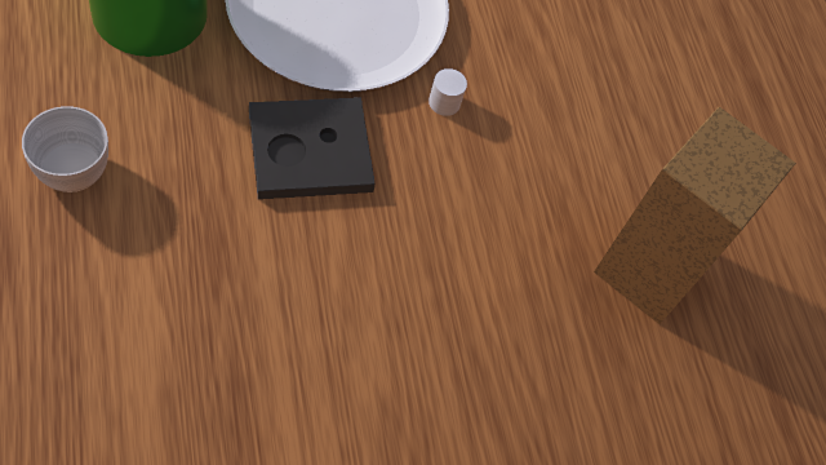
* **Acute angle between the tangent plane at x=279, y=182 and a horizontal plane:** 2°
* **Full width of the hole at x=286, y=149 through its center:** 28 millimetres
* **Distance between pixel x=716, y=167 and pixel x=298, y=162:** 293 millimetres
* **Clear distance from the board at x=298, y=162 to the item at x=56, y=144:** 100 millimetres
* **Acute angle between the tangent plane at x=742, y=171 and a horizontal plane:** 0°
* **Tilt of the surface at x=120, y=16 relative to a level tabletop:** 90°
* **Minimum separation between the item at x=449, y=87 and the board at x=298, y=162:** 54 millimetres
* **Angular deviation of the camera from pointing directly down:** 30°
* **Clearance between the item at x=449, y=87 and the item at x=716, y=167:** 159 millimetres
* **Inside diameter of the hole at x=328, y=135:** 13 millimetres
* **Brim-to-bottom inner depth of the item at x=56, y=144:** 33 millimetres
